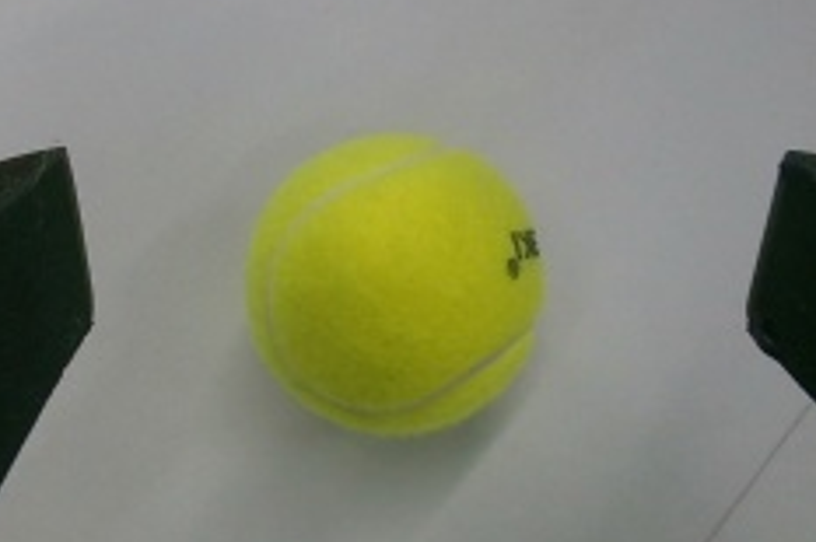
**how wide the tennis ball at (393, 257) is? No need to be exact.**
60 mm

**Along the viewing direction, how far away is the tennis ball at (393, 257)? No need to be exact.**
141 mm

